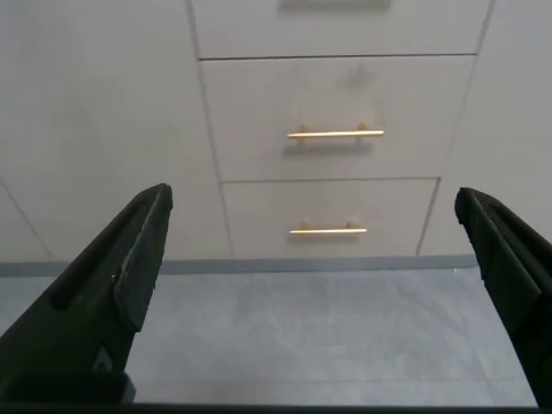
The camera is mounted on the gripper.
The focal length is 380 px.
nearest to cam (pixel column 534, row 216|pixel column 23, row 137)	pixel column 23, row 137
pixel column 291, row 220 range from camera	71cm
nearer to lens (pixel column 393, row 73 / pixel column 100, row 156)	pixel column 393, row 73
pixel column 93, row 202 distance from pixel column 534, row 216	81cm
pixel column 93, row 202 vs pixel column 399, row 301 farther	pixel column 399, row 301
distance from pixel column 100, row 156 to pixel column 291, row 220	34cm
